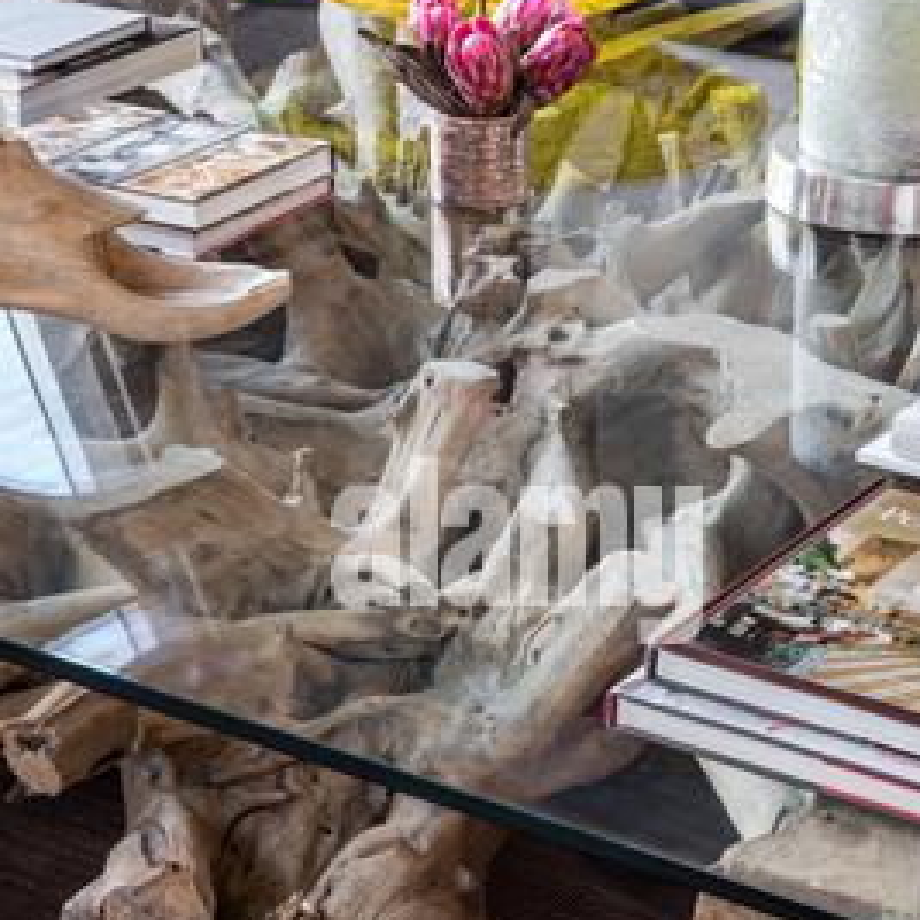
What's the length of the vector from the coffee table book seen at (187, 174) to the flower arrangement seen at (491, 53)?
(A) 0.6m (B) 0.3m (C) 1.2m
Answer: B
